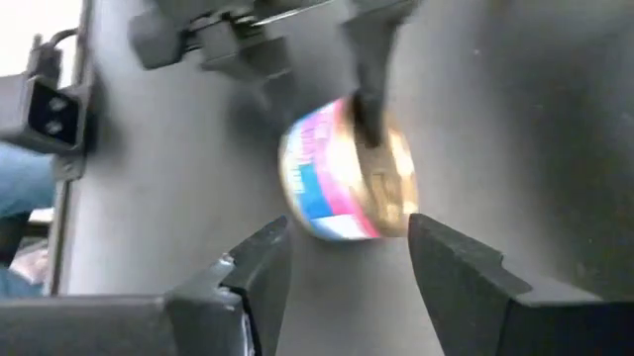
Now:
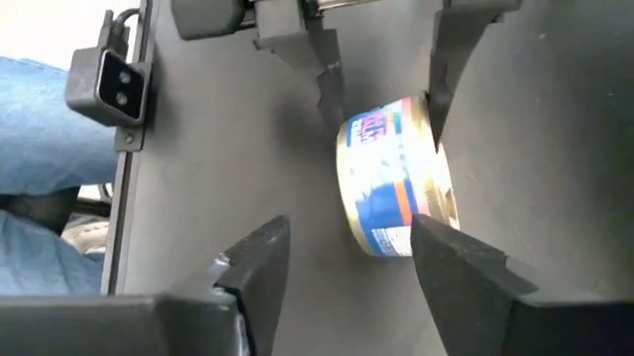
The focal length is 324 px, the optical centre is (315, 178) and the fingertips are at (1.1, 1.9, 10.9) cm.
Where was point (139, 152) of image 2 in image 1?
[79, 179]
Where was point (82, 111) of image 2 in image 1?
[11, 140]
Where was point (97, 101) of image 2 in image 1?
[26, 130]
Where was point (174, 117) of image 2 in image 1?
[120, 138]
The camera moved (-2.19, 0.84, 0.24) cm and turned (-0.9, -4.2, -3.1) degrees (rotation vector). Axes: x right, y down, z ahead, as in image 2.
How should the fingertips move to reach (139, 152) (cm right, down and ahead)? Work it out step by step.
Same point in image 1: (79, 179)
Lens distortion: small
With the camera's turn undone = (79, 179) rotated by (0.9, 4.2, 3.1) degrees = (114, 162)
Parallax in x = 114 − 139 = -25 px
Pixels from centre = 114 − 315 = -201 px
Depth = (focal length × move right − pixels from centre × move ahead) / parallax = (324 × (-2.19) − (-201) × 0.24) / (-25) = (-709.56 − (-48.24)) / (-25) = -661.32 / (-25) = 26.5 cm
Right of the camera = (x − centre x) × depth / focal length = (139 − 315) × 26.5 / 324 = -14.4 cm
Down from the camera = (y − centre y) × depth / focal length = (152 − 178) × 26.5 / 324 = -2.1 cm
From the fingertips = (right, down, depth) − fingertips = (-14.4, -2.1, 26.5) − (1.1, 1.9, 10.9) = (-15.5, -4.0, 15.6) cm
Between the fingers? no
